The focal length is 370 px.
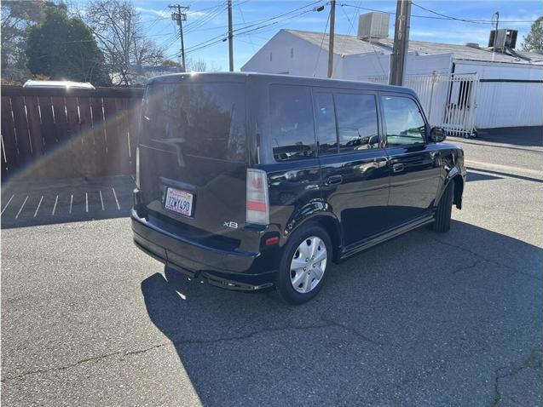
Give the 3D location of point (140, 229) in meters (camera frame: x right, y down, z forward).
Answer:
(-1.19, 0.24, 3.37)

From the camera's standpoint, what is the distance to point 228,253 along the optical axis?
2760mm

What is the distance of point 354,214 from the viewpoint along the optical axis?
11.7ft

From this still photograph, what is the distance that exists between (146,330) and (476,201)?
609 centimetres

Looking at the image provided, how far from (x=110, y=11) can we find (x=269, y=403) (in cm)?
3199

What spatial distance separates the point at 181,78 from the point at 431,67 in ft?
55.6

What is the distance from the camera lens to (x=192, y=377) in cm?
239

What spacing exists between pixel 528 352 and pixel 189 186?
9.33ft

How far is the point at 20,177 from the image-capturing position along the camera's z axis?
7158 mm

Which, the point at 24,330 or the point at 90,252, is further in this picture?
the point at 90,252

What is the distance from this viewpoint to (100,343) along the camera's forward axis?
106 inches

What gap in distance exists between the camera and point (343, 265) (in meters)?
4.08

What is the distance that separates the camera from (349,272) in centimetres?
390

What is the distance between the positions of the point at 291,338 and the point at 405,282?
1.50 m

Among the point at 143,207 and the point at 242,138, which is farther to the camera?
the point at 143,207

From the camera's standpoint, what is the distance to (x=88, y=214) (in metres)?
5.58

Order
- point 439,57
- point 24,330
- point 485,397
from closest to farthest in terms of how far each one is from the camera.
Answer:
point 485,397 → point 24,330 → point 439,57

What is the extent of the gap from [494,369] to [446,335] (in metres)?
0.40

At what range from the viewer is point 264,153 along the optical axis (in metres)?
2.72

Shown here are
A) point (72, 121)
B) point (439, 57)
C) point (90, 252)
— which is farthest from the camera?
point (439, 57)

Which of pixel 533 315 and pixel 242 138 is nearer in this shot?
pixel 242 138

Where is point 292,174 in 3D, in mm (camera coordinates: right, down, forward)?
(165, -228, 2875)

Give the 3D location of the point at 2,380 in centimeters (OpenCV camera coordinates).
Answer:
(-169, 111, 233)
